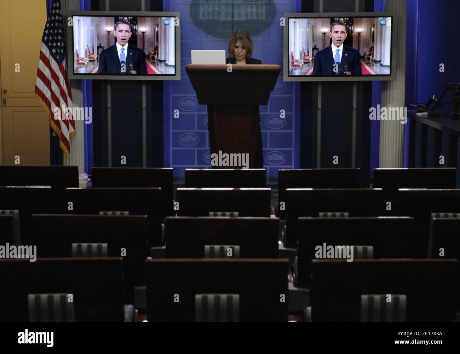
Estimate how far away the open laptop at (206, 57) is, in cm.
446.1
